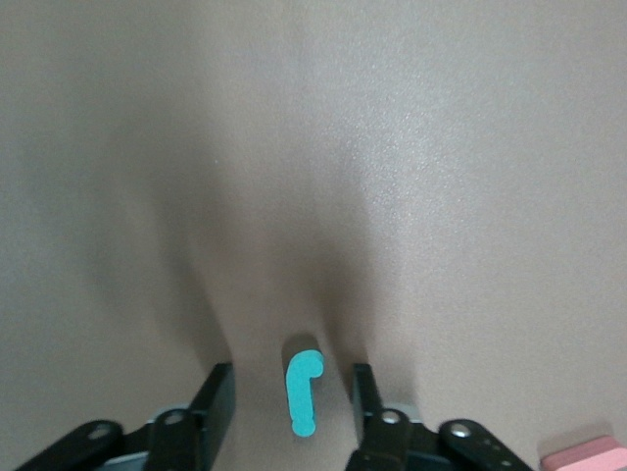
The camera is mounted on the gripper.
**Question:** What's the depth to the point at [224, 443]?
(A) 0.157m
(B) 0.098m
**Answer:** A

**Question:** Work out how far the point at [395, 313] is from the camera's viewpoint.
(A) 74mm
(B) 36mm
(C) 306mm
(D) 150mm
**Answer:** D

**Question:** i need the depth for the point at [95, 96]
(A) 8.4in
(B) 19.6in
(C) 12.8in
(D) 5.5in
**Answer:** D

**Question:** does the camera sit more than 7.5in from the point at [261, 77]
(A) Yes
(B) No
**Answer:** B

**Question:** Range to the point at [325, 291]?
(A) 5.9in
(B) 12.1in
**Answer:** A

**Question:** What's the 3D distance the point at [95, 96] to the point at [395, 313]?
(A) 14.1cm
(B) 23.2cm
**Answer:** A

